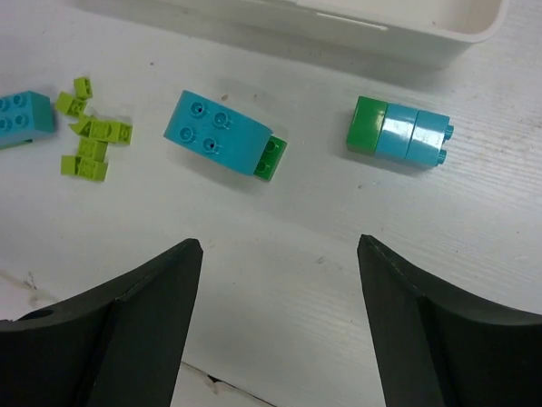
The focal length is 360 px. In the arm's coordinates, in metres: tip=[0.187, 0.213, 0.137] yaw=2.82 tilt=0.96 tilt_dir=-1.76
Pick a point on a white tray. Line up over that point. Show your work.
White tray: pixel (428, 13)
Spot straight below the gripper: (315, 234)
Gap right in the image ≈ 0.084 m
Gap up in the image ≈ 0.154 m
Image right, in the arm's axes = (cos(yaw), sin(yaw)) = (cos(2.82), sin(2.82)) = (-0.949, 0.316)
Image up, in the arm's axes = (-sin(yaw), cos(yaw)) = (-0.316, -0.949)
Move = gap right × image right + gap up × image up = 0.084 × (-0.949, 0.316) + 0.154 × (-0.316, -0.949) = (-0.128, -0.120) m
New position = tip + move = (0.187, 0.213) + (-0.128, -0.120) = (0.059, 0.093) m
Distance to move = √((-0.128)² + (-0.120)²) = 0.175 m
Lined up to begin with (within 0.02 m)? 0.175 ≥ 0.02, so no
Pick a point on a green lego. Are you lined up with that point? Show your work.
Green lego: pixel (266, 167)
Spot straight below the gripper: (315, 234)
Gap right in the image ≈ -0.032 m
Gap up in the image ≈ 0.048 m
Image right, in the arm's axes = (cos(yaw), sin(yaw)) = (cos(2.82), sin(2.82)) = (-0.949, 0.316)
Image up, in the arm's axes = (-sin(yaw), cos(yaw)) = (-0.316, -0.949)
Move = gap right × image right + gap up × image up = -0.032 × (-0.949, 0.316) + 0.048 × (-0.316, -0.949) = (0.015, -0.056) m
New position = tip + move = (0.187, 0.213) + (0.015, -0.056) = (0.202, 0.157) m
Distance to move = √(0.015² + (-0.056)²) = 0.058 m
Lined up (within 0.02 m)? 0.058 ≥ 0.02, so no
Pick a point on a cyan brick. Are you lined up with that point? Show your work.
Cyan brick: pixel (203, 126)
Spot straight below the gripper: (315, 234)
Gap right in the image ≈ -0.054 m
Gap up in the image ≈ 0.065 m
Image right, in the arm's axes = (cos(yaw), sin(yaw)) = (cos(2.82), sin(2.82)) = (-0.949, 0.316)
Image up, in the arm's axes = (-sin(yaw), cos(yaw)) = (-0.316, -0.949)
Move = gap right × image right + gap up × image up = -0.054 × (-0.949, 0.316) + 0.065 × (-0.316, -0.949) = (0.031, -0.079) m
New position = tip + move = (0.187, 0.213) + (0.031, -0.079) = (0.218, 0.134) m
Distance to move = √(0.031² + (-0.079)²) = 0.085 m
Lined up (within 0.02 m)? 0.085 ≥ 0.02, so no
